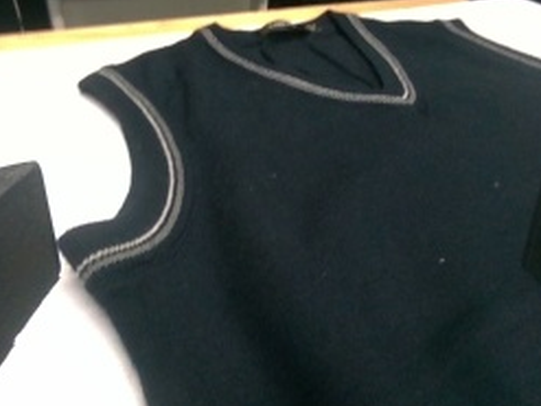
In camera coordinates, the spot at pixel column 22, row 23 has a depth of 146.4 centimetres.
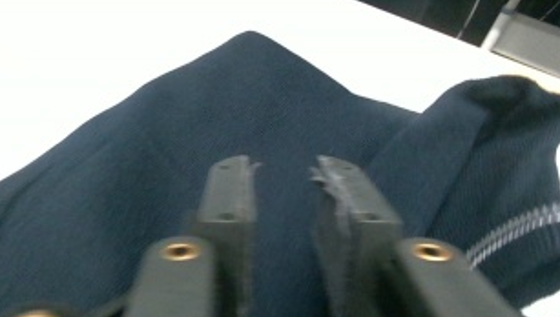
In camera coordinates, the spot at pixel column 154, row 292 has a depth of 6.1 centimetres.
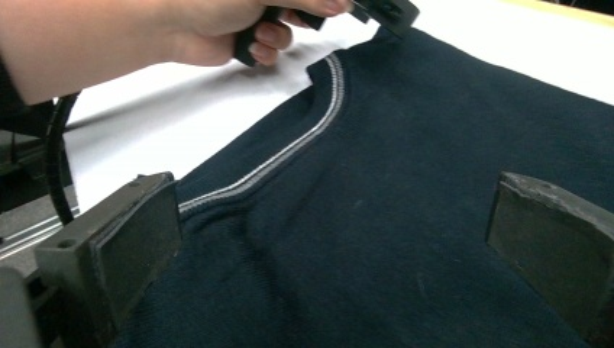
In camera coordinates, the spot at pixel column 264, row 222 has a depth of 16.8 centimetres.
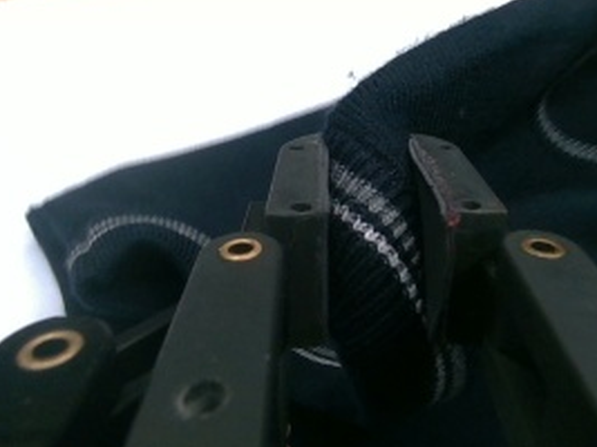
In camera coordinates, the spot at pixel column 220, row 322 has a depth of 6.4 centimetres.
